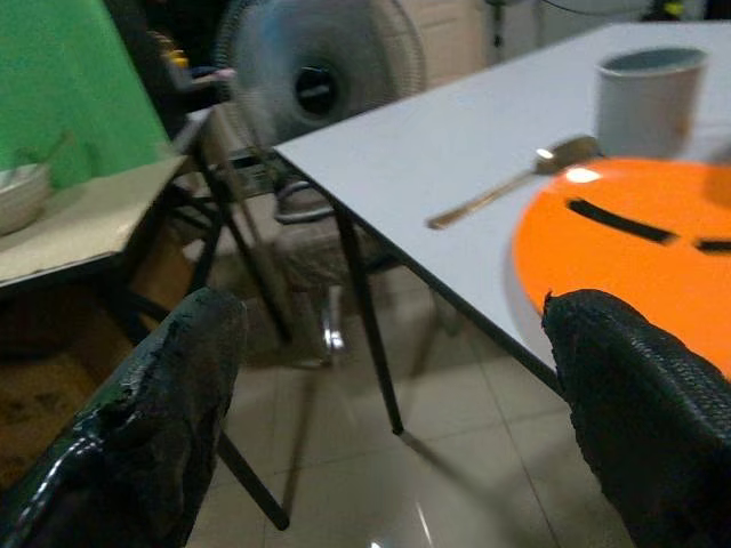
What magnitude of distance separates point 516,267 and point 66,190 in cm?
77.5

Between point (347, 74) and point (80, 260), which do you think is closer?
point (80, 260)

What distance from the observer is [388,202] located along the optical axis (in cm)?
44.3

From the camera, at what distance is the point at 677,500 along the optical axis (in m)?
0.063

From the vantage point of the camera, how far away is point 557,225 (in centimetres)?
32.6

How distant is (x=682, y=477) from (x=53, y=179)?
36.62 inches

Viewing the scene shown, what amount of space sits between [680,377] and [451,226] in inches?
12.65

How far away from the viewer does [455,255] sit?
1.136 feet

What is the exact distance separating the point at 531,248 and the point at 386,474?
28.22 inches

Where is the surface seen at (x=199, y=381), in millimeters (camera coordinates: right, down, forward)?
(-27, 18, 75)

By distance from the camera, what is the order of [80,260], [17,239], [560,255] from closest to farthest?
[560,255] → [80,260] → [17,239]

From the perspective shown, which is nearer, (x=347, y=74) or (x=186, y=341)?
(x=186, y=341)

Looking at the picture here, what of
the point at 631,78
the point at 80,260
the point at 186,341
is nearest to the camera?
the point at 186,341

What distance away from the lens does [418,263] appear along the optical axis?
351 millimetres

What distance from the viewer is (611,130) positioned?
392 millimetres

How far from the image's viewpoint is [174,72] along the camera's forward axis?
105.9 cm

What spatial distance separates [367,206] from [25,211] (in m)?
0.514

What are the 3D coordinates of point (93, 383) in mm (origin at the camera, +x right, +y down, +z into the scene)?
(-461, 193, 778)

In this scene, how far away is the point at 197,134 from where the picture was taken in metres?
0.868

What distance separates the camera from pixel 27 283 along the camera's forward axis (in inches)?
19.94

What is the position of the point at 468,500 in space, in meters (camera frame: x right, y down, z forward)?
(0.186, 0.417, 0.827)

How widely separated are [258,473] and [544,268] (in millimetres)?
872

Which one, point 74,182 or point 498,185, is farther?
point 74,182
